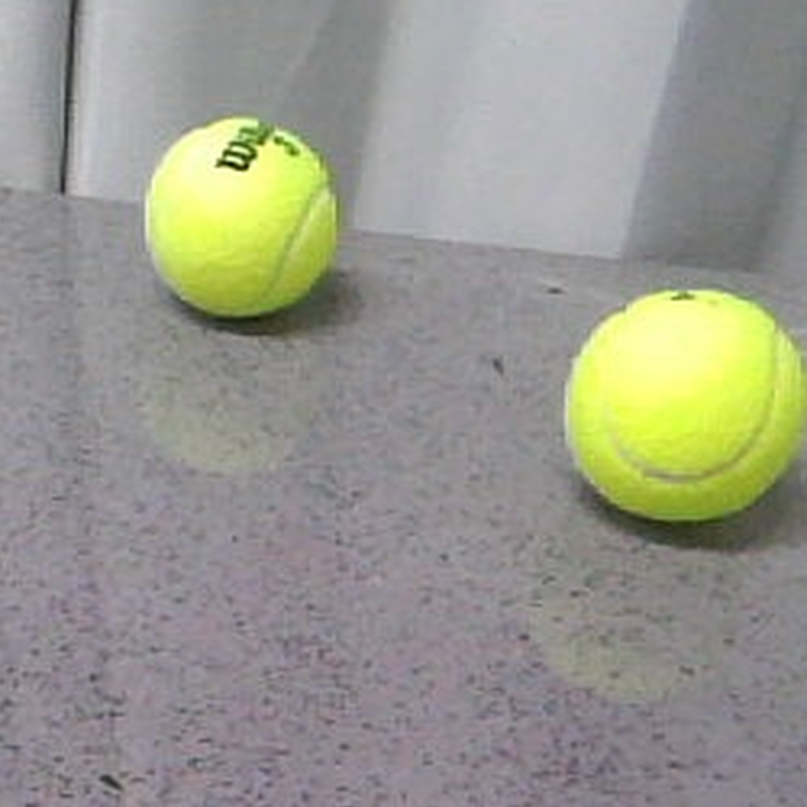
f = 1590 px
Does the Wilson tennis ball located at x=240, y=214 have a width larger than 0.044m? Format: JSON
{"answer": true}
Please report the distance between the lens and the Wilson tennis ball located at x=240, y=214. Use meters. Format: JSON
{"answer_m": 0.537}
